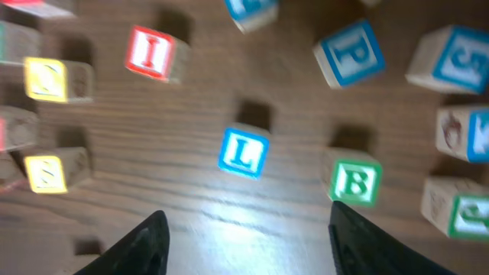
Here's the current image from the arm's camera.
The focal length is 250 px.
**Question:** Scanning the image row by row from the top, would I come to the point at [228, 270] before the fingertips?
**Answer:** no

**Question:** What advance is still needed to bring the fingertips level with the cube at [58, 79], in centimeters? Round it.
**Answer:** 10

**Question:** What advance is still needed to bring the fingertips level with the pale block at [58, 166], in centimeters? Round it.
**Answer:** 9

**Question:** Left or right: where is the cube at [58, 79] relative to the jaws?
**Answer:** left

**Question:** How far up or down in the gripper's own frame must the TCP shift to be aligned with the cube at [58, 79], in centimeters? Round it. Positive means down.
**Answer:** -4

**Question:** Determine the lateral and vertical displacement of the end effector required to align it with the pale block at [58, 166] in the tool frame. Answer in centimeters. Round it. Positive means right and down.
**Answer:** [-14, 3]

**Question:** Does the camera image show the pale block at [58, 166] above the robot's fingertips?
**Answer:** yes

